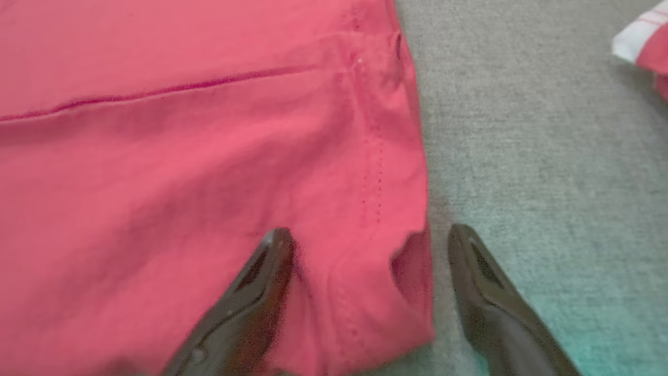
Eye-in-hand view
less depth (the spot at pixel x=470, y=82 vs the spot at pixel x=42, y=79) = The spot at pixel x=470, y=82.
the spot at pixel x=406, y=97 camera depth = 11 cm.
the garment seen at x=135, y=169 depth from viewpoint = 12 cm.
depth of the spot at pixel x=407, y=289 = 8 cm.
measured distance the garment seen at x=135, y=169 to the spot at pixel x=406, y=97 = 8 cm.
